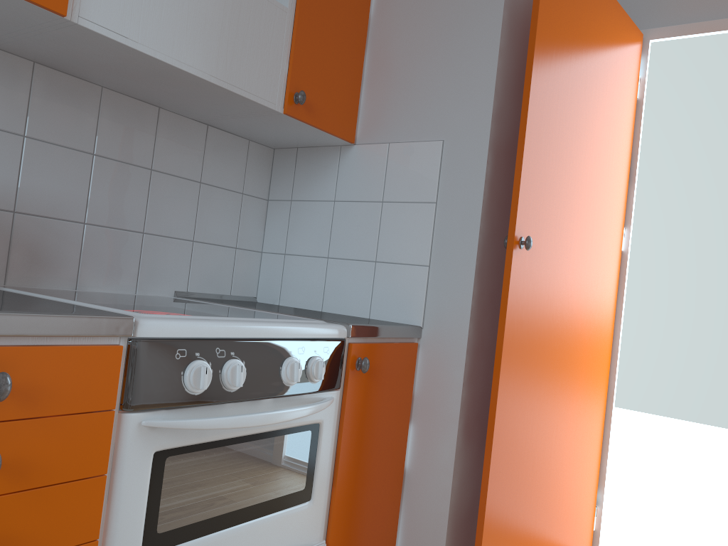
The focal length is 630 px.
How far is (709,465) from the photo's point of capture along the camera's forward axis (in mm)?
9512

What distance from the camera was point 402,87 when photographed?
1.95 meters

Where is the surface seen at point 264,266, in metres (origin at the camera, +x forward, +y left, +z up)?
(2.21, 0.28, 0.00)

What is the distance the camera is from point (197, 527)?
3.90 feet

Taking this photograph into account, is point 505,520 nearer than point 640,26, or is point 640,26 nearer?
point 505,520

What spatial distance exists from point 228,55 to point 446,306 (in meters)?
0.90

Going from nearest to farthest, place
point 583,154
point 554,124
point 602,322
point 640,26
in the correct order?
point 554,124 → point 583,154 → point 602,322 → point 640,26

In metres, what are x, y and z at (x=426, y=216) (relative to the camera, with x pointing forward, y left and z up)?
(1.86, -0.24, 0.15)

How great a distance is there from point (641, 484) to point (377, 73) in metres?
7.72

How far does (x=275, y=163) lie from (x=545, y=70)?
3.12 feet

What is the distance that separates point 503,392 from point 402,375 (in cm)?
28

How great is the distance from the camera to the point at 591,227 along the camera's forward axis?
6.90 ft

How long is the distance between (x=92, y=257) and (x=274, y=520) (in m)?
0.85

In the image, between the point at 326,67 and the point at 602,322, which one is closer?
the point at 326,67

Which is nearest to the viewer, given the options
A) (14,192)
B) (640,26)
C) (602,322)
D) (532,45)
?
(14,192)

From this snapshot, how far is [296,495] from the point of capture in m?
1.42

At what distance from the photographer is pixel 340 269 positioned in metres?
2.02

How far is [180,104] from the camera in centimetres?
178

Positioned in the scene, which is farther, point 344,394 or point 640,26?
point 640,26

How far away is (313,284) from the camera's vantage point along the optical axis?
2080 millimetres

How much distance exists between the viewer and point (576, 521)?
2.18 metres

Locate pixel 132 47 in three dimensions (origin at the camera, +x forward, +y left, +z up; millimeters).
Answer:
(1365, 461, 472)

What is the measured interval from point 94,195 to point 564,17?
1.42m
